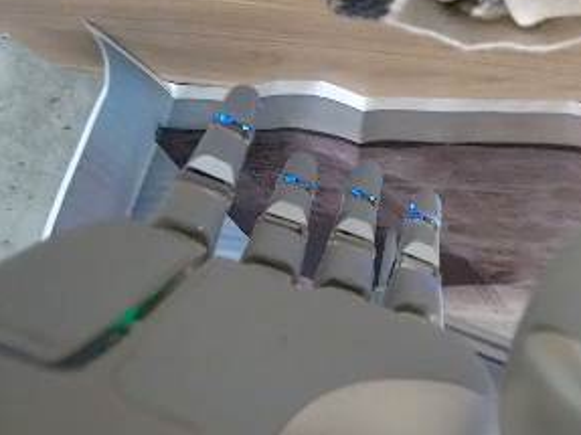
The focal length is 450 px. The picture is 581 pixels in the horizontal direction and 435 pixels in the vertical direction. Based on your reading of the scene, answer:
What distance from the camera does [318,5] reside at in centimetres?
36.3

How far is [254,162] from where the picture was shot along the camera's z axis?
20.08 inches

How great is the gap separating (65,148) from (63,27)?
193mm

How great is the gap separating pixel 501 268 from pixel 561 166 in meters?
0.116

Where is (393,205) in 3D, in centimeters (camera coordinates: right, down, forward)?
(10.7, -1.1, 45.1)

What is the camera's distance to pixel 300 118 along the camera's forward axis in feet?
1.655

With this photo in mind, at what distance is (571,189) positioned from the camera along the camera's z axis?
0.378 metres

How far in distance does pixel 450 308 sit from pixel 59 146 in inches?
20.52

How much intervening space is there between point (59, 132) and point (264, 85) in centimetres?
27.9

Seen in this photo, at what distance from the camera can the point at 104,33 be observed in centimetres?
49.6

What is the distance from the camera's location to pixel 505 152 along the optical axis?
0.419 metres

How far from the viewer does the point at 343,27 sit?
0.386m

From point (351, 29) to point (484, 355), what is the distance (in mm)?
289

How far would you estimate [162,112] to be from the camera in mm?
569

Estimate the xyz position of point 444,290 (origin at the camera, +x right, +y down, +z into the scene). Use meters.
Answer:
(0.143, 0.063, 0.401)

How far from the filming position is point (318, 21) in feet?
1.267

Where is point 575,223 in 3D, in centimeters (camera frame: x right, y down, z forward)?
(26.2, 0.7, 36.5)

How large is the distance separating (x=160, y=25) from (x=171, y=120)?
133 mm
